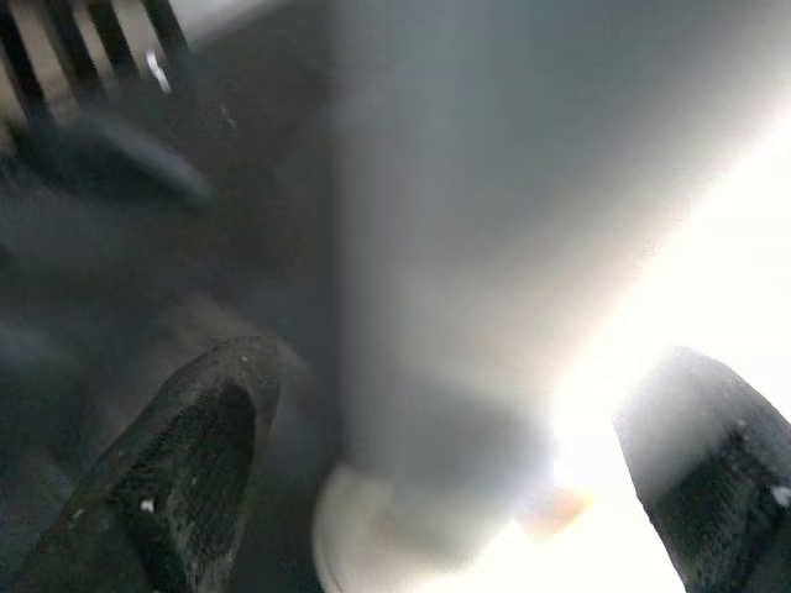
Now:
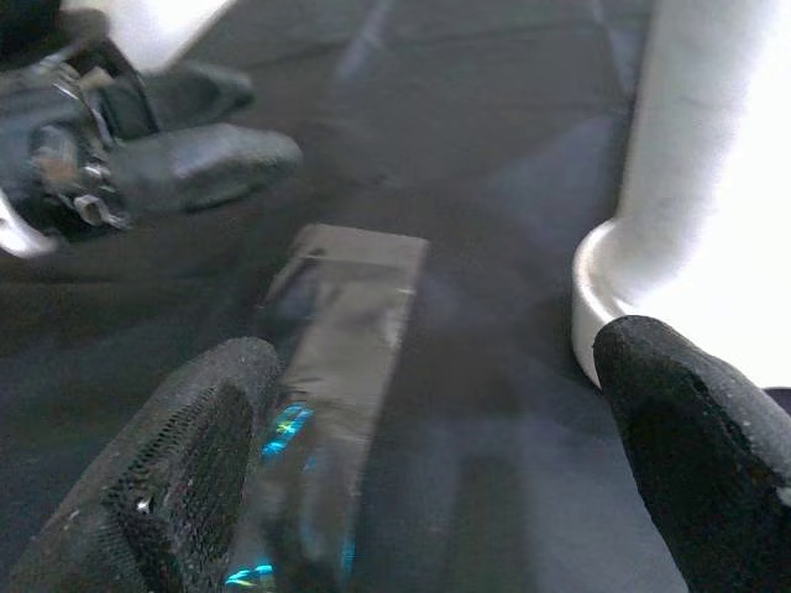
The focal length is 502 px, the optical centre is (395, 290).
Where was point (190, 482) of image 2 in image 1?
on the gripper
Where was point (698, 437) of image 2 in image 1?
on the gripper
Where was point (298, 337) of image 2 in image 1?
hidden
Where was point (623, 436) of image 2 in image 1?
on the gripper
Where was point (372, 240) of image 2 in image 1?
hidden
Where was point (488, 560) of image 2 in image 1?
out of view
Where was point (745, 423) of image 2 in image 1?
on the gripper
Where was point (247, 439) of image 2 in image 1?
on the gripper
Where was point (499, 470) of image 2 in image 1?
out of view
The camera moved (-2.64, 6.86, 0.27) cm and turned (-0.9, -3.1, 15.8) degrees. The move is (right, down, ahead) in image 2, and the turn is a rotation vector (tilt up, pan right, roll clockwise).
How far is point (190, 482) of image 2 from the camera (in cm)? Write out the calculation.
Same point in image 1: it moves with the camera, so can't triangulate
Depth by eye ~ 6.4 cm
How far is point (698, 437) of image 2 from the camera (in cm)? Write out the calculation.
Same point in image 1: it moves with the camera, so can't triangulate
Depth by eye ~ 6.9 cm
